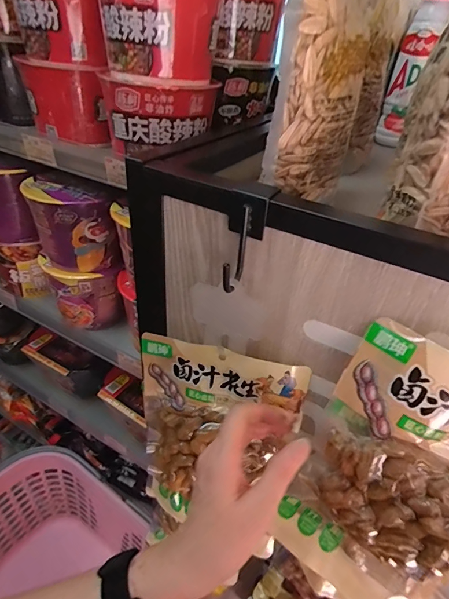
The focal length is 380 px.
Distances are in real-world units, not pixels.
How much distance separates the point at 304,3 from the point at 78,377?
2.153 feet

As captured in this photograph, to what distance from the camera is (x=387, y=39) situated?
0.429 meters

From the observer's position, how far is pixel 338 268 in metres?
0.275

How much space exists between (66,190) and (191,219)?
0.257m

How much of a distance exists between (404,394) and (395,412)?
0.58 inches

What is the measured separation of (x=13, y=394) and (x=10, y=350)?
258mm

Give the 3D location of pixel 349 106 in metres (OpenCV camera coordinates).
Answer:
(0.098, -0.151, 0.309)

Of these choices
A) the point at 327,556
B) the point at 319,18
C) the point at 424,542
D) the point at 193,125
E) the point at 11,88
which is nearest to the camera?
the point at 319,18

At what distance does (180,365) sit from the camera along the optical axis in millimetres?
372

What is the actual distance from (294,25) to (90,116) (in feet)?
1.075

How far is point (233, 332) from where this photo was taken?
13.09 inches

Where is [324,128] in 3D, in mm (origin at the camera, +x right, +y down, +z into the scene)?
(76, -129, 296)

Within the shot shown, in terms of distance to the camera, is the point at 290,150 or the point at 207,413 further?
the point at 207,413

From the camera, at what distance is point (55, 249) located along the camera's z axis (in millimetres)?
501

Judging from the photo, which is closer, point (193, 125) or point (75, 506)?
point (193, 125)

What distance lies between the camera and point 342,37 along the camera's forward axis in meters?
0.270

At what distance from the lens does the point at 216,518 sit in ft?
0.834

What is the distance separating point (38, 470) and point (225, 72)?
82.2cm

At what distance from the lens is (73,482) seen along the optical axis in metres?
0.817

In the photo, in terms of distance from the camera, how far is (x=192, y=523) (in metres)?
0.260

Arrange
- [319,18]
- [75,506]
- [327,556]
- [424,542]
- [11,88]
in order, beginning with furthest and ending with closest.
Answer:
[75,506]
[11,88]
[327,556]
[424,542]
[319,18]

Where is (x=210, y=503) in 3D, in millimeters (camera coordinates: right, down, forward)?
(-10, 142, 258)

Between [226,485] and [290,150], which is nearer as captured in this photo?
[226,485]
